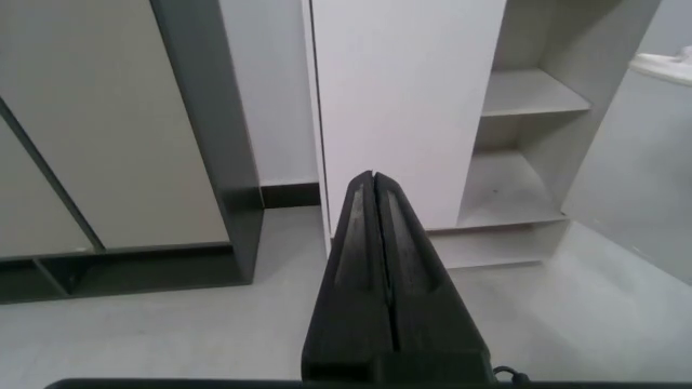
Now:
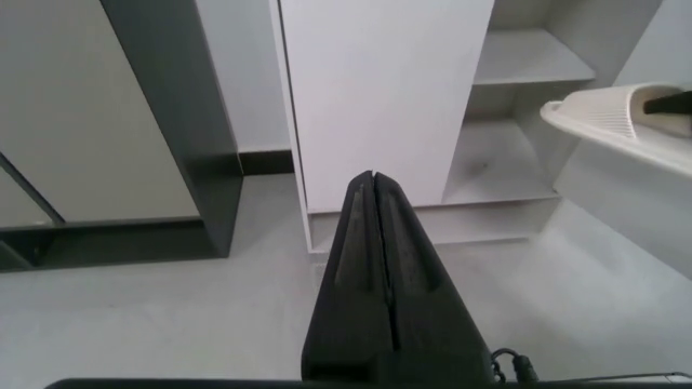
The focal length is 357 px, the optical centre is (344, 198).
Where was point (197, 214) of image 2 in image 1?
[227, 239]
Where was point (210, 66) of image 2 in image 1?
[240, 107]
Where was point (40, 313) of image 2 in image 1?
[72, 339]
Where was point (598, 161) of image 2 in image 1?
[601, 183]
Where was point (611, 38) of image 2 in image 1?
[601, 73]
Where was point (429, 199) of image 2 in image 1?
[445, 222]
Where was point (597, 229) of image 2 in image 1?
[608, 253]
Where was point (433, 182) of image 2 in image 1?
[447, 204]
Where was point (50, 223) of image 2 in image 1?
[91, 249]
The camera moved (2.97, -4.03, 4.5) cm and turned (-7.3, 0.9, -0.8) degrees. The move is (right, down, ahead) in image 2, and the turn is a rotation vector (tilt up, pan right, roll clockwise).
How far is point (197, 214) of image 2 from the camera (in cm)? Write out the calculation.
Same point in image 1: (227, 239)
Lens distortion: small
Corrected for the turn = (227, 239) rotated by (7.3, -0.9, 0.8) degrees = (221, 192)
Shift in x = 221 - 197 = 24 px
Pixels from centre = 221 - 344 = -123 px
Depth = (focal length * move right - pixels from centre * move ahead) / shift = (357 * 2.97 - (-123) * 4.5) / 24 = (1060.29 - (-553.5)) / 24 = 1613.79 / 24 = 67.2 cm
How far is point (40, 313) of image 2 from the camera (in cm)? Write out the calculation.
Same point in image 1: (72, 339)
Lens distortion: small
Corrected for the turn = (72, 339) rotated by (7.3, -0.9, 0.8) degrees = (73, 286)
Shift in x = 73 - 40 = 33 px
Pixels from centre = 73 - 344 = -271 px
Depth = (focal length * move right - pixels from centre * move ahead) / shift = (357 * 2.97 - (-271) * 4.5) / 33 = (1060.29 - (-1219.5)) / 33 = 2279.79 / 33 = 69.1 cm
